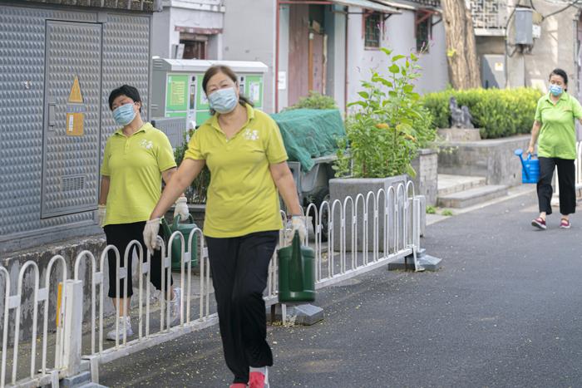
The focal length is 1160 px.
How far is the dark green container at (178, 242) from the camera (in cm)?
797.3
